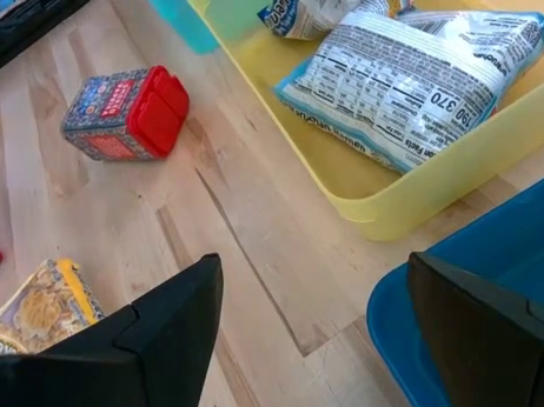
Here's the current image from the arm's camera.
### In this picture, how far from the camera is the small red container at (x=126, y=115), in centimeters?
28.3 cm.

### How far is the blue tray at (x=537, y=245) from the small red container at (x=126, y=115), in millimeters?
272 mm.

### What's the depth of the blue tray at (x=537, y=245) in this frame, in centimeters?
17.7 cm.

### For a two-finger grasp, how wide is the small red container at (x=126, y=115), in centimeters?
10.3 cm.

